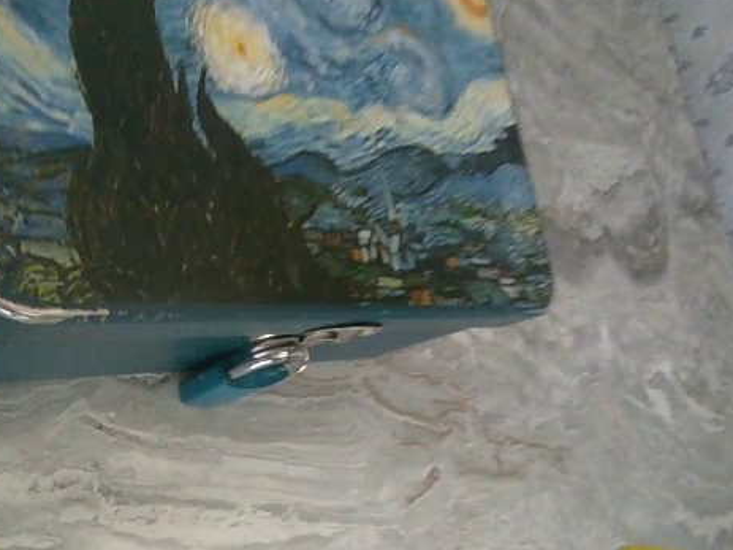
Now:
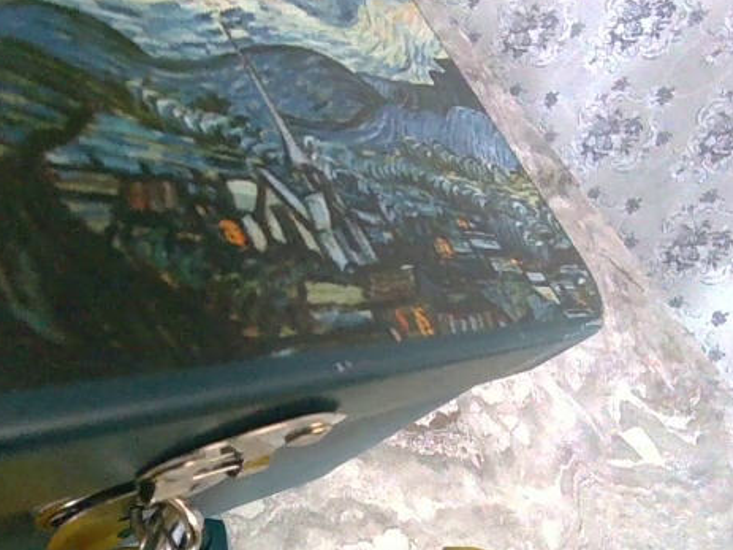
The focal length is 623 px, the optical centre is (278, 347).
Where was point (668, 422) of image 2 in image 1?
[694, 407]
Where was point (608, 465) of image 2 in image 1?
[622, 394]
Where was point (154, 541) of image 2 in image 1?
moved
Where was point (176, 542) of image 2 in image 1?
moved
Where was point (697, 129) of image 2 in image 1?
out of view
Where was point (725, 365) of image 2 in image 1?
out of view
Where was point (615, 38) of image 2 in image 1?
out of view
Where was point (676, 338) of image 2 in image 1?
out of view
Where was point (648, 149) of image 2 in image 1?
out of view
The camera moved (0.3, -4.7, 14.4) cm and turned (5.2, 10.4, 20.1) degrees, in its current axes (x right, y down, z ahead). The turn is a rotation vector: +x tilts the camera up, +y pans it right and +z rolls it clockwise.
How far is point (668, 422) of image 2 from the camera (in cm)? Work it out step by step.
In image 1: (694, 407)
Lens distortion: small
With the camera's turn undone = (694, 407) rotated by (-5.2, -10.4, -20.1) degrees = (554, 340)
Disparity in x = 554 - 668 = -114 px
Pixels from centre = 554 - 278 = 276 px
Depth = (focal length × move right - pixels from centre × move ahead) / disparity = (623 × 0.3 - 276 × 14.4) / (-114) = (186.9 - 3974.4) / (-114) = -3787.5 / (-114) = 33.2 cm
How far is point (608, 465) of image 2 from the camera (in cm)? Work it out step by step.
In image 1: (622, 394)
Lens distortion: small
With the camera's turn undone = (622, 394) rotated by (-5.2, -10.4, -20.1) degrees = (494, 351)
Disparity in x = 494 - 608 = -114 px
Pixels from centre = 494 - 278 = 216 px
Depth = (focal length × move right - pixels from centre × move ahead) / disparity = (623 × 0.3 - 216 × 14.4) / (-114) = (186.9 - 3110.4) / (-114) = -2923.5 / (-114) = 25.6 cm
